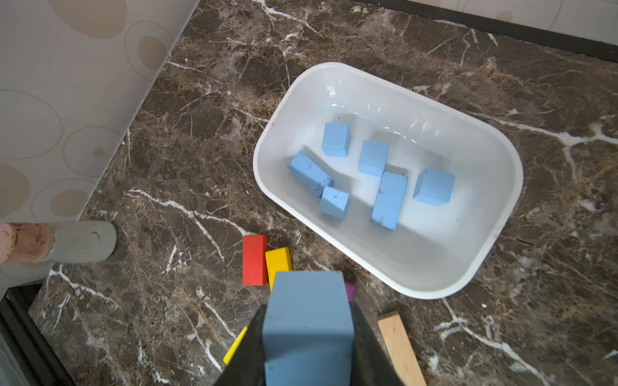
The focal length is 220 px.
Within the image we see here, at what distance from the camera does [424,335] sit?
23.6cm

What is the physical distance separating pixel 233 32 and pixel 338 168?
0.307 meters

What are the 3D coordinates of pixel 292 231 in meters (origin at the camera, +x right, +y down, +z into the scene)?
(-0.021, 0.051, 0.296)

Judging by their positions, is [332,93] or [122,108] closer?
[332,93]

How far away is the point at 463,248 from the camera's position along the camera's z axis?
0.212 metres

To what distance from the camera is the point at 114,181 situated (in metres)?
0.396

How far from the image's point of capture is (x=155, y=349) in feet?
1.037

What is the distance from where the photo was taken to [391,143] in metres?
0.279

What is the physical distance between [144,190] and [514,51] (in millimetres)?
568

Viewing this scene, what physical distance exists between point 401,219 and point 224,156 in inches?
10.73

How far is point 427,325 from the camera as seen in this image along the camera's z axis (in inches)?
9.34

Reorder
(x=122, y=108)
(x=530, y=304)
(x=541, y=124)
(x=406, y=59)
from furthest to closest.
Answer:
(x=122, y=108) > (x=406, y=59) > (x=541, y=124) > (x=530, y=304)

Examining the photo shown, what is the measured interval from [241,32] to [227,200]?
277mm

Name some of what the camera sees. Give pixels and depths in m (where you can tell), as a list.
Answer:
- white tub [384, 277]: 0.196 m
- pinkish cylinder [50, 241]

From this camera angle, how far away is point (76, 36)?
0.355 metres

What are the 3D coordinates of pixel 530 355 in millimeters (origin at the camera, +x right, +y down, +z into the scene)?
(219, 150, 212)

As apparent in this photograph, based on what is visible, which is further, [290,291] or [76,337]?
[76,337]

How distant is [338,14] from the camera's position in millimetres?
336
